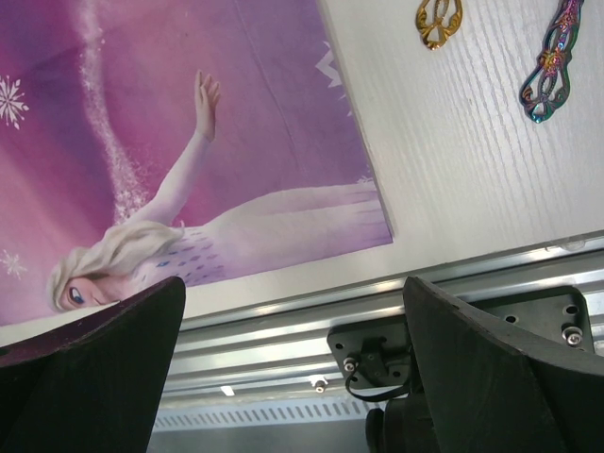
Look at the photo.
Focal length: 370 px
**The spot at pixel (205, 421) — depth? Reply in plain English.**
The range from the camera to the spot at pixel (205, 421) is 44.3 cm.

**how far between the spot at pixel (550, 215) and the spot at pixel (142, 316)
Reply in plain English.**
In the real scene, the spot at pixel (550, 215) and the spot at pixel (142, 316) are separated by 26.1 cm, point to point.

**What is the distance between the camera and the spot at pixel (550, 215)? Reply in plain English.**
The distance between the lens and the spot at pixel (550, 215) is 24.9 cm.

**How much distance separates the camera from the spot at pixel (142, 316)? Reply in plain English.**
The spot at pixel (142, 316) is at a depth of 10.8 cm.

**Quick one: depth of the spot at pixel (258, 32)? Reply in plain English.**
The spot at pixel (258, 32) is at a depth of 23.6 cm.

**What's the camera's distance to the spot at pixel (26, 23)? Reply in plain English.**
The camera sees the spot at pixel (26, 23) at a depth of 26.9 cm.

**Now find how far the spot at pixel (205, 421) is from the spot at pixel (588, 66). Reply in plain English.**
The spot at pixel (205, 421) lies at a distance from the spot at pixel (588, 66) of about 48.8 cm.

